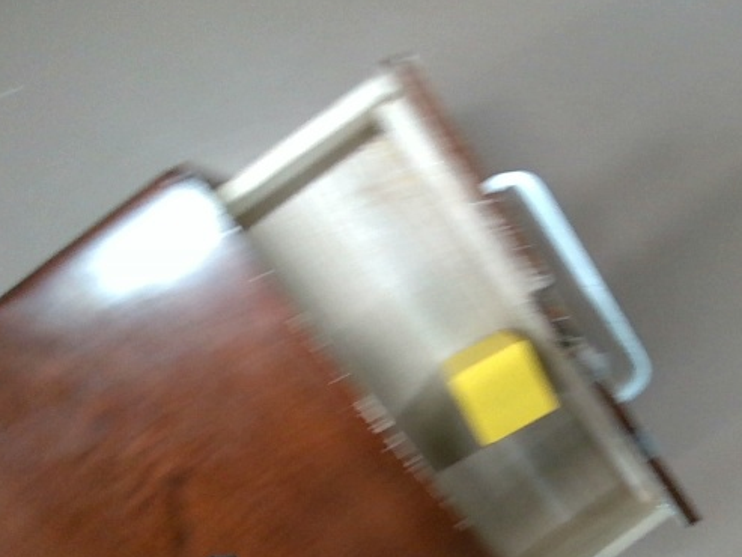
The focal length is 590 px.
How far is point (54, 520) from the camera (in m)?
0.29
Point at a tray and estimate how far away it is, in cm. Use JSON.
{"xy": [369, 258], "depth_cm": 48.6}
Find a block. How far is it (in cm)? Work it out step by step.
Pixel: (497, 389)
Edges: (458, 406), (540, 365)
Size in the image = √((540 − 458)² + (406 − 365)²) = 92 px
True size ≈ 6.1 cm
Depth = focal length × true size / size in the image = 590 × 6.1 / 92 = 39.1 cm
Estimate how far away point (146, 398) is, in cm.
28.6
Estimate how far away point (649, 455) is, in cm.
35.9
